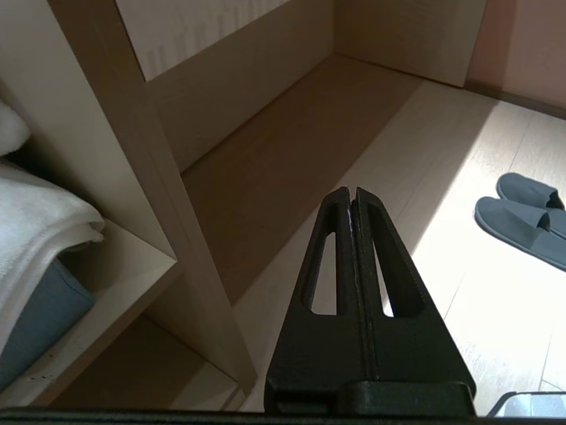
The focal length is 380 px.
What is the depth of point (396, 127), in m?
1.220
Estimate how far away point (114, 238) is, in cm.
39.8
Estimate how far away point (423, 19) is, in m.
1.271
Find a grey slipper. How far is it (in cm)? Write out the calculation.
Pixel: (516, 222)
Endpoints: (523, 250), (543, 209)
Apparent size = sqrt((543 - 523)**2 + (250 - 209)**2) = 46 px
Physical size ~ 10.6 cm
Distance from the camera = focal length * physical size / apparent size = 380 * 10.6 / 46 = 87.6 cm
